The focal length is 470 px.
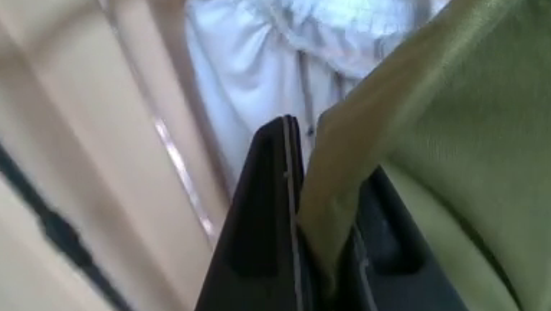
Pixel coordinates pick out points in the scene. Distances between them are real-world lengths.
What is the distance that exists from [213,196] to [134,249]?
8.85 inches

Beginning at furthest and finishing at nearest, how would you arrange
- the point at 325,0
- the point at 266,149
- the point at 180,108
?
the point at 180,108
the point at 325,0
the point at 266,149

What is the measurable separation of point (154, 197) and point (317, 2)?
46.9cm

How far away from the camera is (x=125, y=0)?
1.832 ft

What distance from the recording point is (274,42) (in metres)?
0.574

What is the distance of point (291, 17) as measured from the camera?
549mm

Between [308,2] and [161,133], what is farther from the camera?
[161,133]

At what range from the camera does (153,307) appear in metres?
1.052

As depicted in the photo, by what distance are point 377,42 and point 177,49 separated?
28.1 cm

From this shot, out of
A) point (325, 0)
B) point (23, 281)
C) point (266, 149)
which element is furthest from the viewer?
point (23, 281)

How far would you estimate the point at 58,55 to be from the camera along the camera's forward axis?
0.610 m

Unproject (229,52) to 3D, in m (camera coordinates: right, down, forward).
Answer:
(-0.062, -0.135, 0.613)

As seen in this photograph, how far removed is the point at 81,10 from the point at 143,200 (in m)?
0.374

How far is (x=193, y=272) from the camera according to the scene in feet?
3.363

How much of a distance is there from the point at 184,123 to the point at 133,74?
11.2cm

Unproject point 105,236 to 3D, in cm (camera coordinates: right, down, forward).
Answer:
(-31.1, 14.8, 85.4)

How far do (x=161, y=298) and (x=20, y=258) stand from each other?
1.148 ft

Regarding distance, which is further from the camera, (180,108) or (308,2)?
(180,108)

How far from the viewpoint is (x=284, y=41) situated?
558 mm

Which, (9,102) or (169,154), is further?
(169,154)

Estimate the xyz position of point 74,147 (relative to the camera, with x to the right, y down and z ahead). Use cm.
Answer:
(-31.6, -1.3, 73.1)

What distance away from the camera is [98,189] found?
0.802 meters

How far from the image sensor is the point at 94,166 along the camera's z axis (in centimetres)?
77.5
